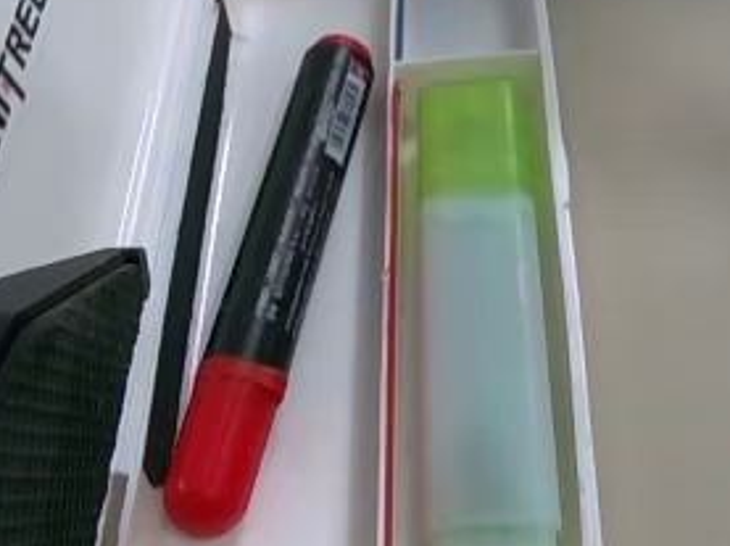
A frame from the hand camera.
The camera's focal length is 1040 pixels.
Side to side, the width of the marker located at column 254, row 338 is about 1.6 centimeters.
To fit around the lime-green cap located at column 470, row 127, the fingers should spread 2.4 centimeters.
